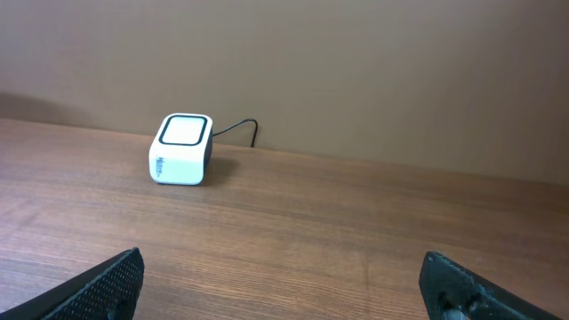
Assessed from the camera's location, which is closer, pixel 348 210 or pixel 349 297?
pixel 349 297

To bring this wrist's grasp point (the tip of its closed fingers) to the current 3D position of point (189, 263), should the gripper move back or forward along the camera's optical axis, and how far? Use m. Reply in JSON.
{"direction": "forward", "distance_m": 0.239}

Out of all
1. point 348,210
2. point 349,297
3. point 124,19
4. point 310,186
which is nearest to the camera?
point 349,297

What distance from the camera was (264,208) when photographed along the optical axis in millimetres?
443

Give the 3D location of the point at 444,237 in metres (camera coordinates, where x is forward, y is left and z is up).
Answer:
(0.412, -0.235, -0.113)

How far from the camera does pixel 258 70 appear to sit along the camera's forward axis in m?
0.573

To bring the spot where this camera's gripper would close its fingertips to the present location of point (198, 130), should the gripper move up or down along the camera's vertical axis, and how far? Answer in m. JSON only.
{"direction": "up", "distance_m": 0.086}

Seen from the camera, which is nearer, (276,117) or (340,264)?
(340,264)

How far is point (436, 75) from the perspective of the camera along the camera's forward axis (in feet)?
1.750

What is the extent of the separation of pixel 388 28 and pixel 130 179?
0.522 m

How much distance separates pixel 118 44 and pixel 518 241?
2.581 feet

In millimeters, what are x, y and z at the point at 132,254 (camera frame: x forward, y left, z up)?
(89, 46, -30)

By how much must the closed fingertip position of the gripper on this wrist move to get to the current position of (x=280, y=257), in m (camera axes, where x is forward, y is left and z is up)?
(0.258, 0.001, -0.085)

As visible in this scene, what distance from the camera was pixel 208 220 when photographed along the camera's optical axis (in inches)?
16.09

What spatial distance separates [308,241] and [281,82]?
1.079 feet

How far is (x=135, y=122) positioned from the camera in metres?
0.660

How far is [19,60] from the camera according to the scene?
2.068 feet

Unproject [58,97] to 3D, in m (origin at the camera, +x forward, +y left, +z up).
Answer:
(0.659, 0.515, 0.143)

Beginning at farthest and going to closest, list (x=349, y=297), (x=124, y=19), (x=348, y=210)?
(x=124, y=19) > (x=348, y=210) > (x=349, y=297)

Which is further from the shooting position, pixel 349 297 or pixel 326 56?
pixel 326 56

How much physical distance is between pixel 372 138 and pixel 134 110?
0.529 metres

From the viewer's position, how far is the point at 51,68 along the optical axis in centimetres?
62.9

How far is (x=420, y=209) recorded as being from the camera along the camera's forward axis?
47.4 centimetres

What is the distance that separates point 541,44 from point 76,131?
0.942 m

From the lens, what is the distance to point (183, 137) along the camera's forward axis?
0.488 metres

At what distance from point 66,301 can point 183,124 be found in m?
0.475

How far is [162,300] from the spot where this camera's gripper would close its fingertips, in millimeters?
251
